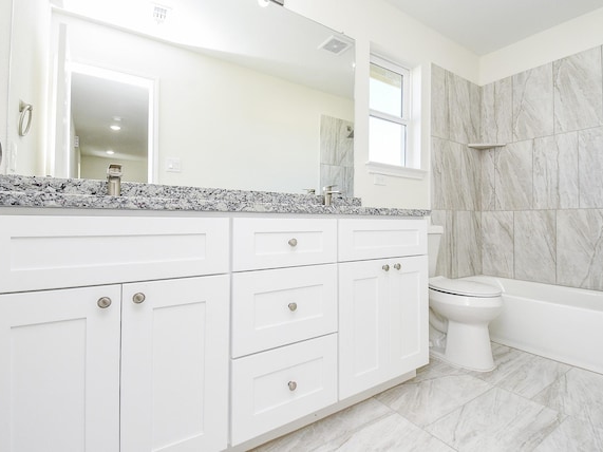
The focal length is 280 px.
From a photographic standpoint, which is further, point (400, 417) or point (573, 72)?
point (573, 72)

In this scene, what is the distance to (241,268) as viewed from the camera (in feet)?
3.07

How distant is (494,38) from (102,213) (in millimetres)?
3201

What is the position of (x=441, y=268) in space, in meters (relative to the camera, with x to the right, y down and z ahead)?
(1.18, 0.36, 2.36)

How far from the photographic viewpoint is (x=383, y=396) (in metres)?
1.39

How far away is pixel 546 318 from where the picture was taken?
1773 millimetres

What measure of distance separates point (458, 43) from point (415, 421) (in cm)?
295

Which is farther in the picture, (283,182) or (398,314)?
(283,182)

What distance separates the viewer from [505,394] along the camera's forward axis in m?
1.39

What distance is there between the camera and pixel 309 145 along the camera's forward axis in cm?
174

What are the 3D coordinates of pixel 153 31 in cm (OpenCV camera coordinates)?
(-66, -88, 129)

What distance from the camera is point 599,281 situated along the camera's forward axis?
2023 mm

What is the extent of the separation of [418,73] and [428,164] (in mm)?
731

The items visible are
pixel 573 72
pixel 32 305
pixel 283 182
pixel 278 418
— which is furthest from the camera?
pixel 573 72

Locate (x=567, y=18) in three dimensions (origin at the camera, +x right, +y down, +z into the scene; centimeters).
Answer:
(206, -160, 216)

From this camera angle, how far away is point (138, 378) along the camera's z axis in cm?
78

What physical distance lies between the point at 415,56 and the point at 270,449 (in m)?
2.66

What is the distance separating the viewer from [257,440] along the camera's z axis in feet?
3.46

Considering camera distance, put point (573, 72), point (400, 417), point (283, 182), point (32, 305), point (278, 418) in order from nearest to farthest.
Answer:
point (32, 305), point (278, 418), point (400, 417), point (283, 182), point (573, 72)

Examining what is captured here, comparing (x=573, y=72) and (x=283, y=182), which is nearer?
(x=283, y=182)

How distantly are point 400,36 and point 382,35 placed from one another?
0.21 metres

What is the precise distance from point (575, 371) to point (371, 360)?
52.5 inches

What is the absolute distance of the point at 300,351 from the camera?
1049mm
